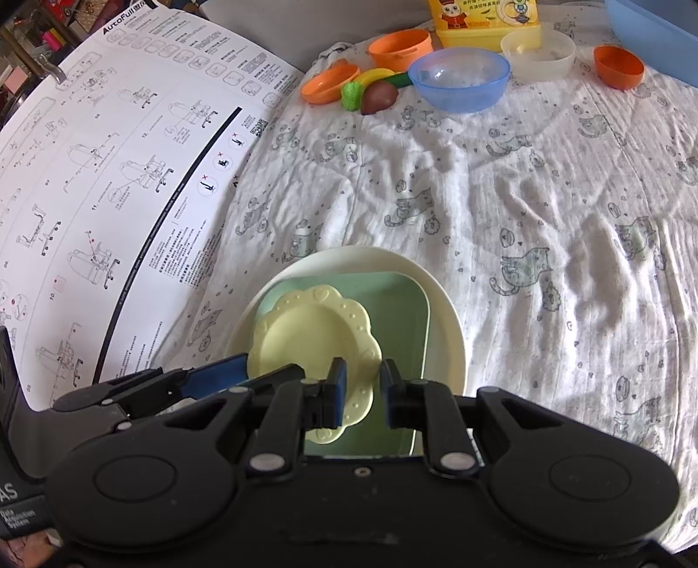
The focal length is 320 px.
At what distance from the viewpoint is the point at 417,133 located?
0.301m

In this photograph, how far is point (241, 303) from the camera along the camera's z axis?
0.996 feet

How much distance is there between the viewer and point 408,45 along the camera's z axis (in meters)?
0.384

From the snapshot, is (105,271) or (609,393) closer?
(609,393)

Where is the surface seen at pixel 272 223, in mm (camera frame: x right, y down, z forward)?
(-94, -70, 330)

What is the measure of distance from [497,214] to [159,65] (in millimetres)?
623

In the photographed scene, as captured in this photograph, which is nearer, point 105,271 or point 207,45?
point 105,271

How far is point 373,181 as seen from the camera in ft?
0.972

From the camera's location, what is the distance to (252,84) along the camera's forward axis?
0.505m

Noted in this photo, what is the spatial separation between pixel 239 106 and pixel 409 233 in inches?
17.05

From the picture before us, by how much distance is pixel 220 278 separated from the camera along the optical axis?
1.094ft

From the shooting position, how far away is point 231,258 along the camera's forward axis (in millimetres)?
339

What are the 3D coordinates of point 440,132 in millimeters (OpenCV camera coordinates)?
(77, -153, 285)

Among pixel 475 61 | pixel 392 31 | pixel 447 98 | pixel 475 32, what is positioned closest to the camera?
pixel 447 98

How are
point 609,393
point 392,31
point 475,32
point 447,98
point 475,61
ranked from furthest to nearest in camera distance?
point 392,31
point 475,32
point 475,61
point 447,98
point 609,393

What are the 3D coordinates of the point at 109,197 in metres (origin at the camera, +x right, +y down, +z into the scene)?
(-0.356, -0.130, 0.343)

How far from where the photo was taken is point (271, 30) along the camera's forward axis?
0.507m

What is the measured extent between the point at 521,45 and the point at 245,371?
461mm

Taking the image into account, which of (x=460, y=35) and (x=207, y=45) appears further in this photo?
(x=207, y=45)

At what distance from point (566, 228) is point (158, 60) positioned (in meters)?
0.689

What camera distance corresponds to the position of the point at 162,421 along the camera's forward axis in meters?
0.064

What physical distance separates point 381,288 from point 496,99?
0.220 meters

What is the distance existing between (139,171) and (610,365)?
568 millimetres
